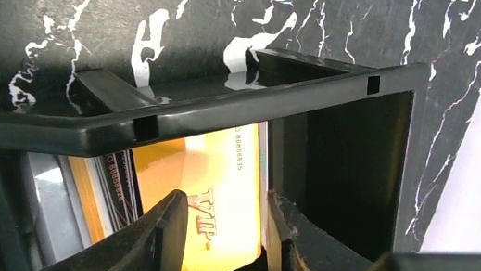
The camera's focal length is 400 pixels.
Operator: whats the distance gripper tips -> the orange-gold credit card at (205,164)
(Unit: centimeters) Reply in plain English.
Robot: About 2.8 cm straight-line.
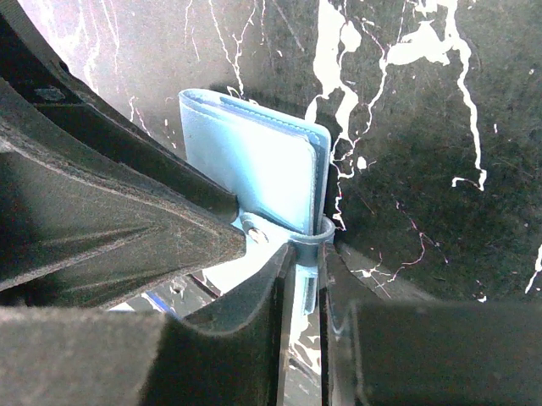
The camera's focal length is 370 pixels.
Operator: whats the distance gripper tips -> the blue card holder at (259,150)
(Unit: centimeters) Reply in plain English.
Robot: About 4.4 cm straight-line.
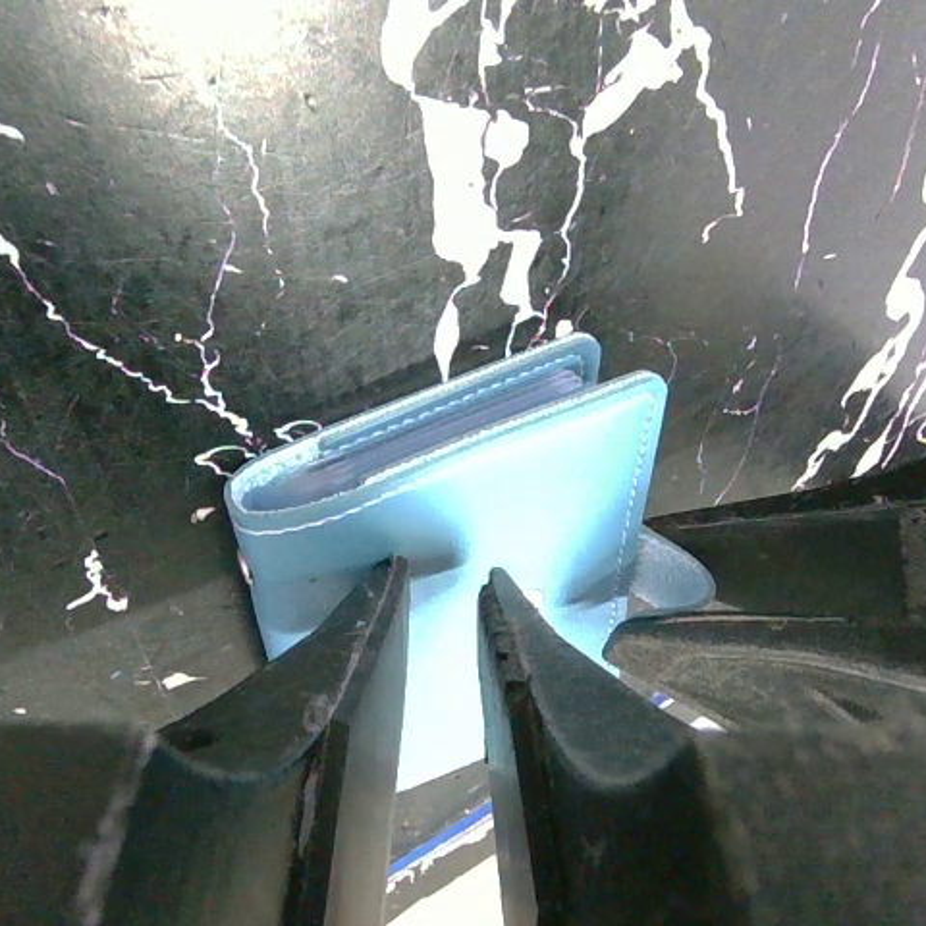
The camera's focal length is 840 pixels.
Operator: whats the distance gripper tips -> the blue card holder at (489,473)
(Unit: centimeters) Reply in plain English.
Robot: About 2.2 cm straight-line.
